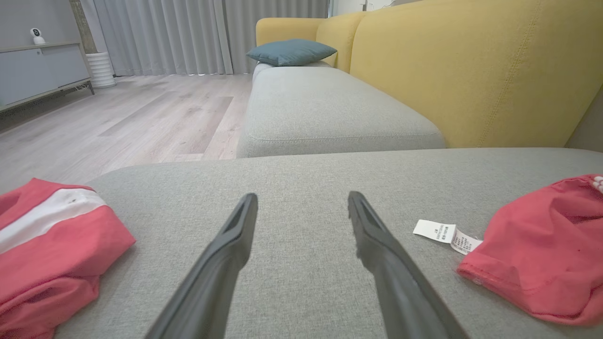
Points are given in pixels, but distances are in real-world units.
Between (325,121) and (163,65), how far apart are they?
11.837ft

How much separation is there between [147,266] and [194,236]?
0.153 ft

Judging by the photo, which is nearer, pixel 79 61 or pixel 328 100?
pixel 328 100

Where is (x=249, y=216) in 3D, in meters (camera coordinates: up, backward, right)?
(-0.015, -0.092, -0.021)

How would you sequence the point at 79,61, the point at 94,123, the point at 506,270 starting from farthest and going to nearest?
the point at 79,61 → the point at 94,123 → the point at 506,270

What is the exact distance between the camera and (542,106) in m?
0.511

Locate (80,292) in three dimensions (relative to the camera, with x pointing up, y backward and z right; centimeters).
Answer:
(-8.4, -16.1, -16.3)

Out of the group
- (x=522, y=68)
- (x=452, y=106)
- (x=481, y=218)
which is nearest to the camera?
(x=481, y=218)

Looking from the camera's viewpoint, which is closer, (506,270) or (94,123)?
(506,270)

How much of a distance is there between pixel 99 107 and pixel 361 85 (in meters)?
2.207

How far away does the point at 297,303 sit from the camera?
0.175 m

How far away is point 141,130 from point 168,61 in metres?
2.331

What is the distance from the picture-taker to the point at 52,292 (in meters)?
0.148

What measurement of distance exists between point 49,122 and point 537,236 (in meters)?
2.548

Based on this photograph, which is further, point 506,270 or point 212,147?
point 212,147

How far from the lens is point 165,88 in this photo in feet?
8.242

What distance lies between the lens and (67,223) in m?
0.192

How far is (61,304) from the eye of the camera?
150 mm

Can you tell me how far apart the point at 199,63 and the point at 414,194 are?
3744 millimetres

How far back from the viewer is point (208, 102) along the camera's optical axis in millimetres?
2027

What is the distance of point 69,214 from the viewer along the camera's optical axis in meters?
0.199

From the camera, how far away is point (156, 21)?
2.921 meters

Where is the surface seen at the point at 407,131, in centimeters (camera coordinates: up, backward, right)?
(12.6, -59.8, 27.6)
